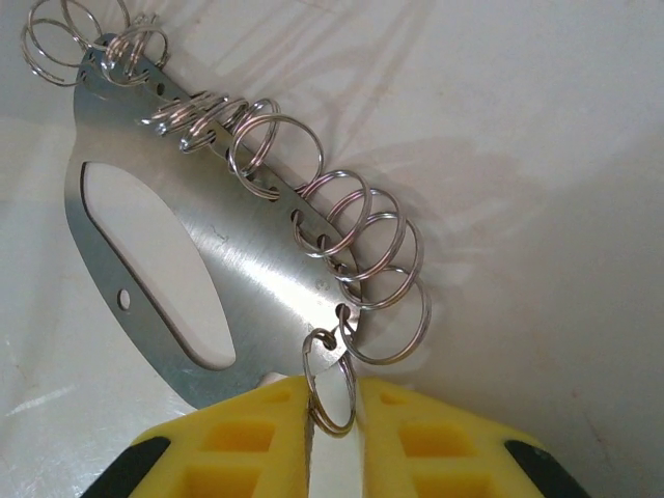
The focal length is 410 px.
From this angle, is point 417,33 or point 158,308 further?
point 158,308

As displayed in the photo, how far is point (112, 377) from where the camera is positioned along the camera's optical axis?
154mm

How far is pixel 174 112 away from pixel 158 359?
0.270 ft

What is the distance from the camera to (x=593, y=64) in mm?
76

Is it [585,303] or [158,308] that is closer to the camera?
[585,303]

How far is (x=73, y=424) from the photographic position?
0.17 m

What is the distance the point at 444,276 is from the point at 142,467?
0.219 ft

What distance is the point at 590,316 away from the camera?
77 millimetres

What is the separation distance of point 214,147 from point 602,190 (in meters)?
0.10

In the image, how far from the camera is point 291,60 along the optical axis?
0.364 ft

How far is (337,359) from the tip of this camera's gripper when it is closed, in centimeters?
1.0

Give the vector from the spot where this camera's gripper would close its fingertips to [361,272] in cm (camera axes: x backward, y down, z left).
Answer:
(-0.4, -2.8, -0.6)

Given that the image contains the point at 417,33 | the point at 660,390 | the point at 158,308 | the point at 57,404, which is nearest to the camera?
the point at 660,390

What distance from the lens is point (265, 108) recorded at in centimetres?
11.5

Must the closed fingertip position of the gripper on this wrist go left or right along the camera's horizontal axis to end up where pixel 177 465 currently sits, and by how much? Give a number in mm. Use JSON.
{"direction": "left", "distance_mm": 23}

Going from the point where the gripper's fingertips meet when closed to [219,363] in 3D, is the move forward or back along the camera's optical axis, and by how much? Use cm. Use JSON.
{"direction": "forward", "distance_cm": 3.0}

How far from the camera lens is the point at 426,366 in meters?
0.09

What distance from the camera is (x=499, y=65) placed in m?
0.09

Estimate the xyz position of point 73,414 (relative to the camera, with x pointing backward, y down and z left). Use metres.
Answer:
(-0.169, 0.069, 0.107)

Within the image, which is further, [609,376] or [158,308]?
[158,308]

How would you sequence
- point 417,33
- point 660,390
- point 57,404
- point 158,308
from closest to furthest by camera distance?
point 660,390 → point 417,33 → point 158,308 → point 57,404

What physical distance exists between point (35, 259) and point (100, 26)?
0.10 meters

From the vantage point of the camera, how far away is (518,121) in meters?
0.08

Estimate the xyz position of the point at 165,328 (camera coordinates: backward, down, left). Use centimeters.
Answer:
(-13.7, 2.7, 5.6)

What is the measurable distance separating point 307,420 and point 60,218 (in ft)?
0.49

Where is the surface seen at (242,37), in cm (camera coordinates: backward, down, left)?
(-12.0, -6.2, 2.6)

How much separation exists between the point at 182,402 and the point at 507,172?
0.393 ft
